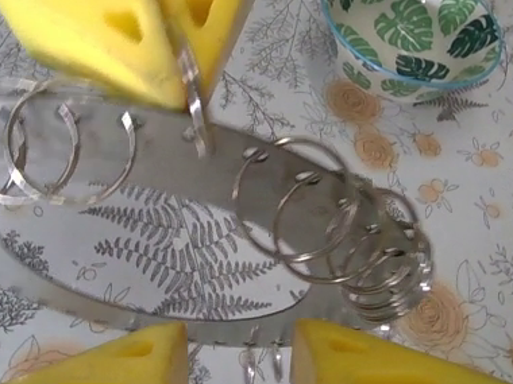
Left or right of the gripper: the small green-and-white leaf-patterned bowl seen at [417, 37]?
right
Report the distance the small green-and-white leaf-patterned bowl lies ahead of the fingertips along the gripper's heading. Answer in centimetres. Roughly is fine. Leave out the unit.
31
